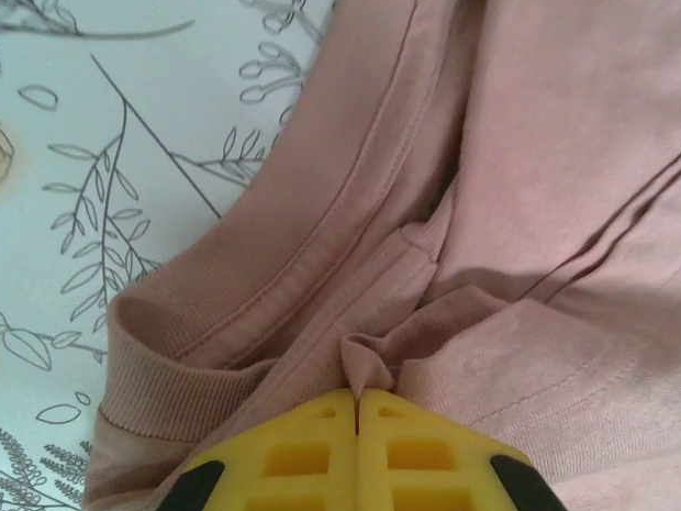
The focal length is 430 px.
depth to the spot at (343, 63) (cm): 9.9
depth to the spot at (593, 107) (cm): 11.6
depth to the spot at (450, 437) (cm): 6.9
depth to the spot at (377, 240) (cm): 10.8
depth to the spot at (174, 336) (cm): 9.8
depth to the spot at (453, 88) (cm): 10.7
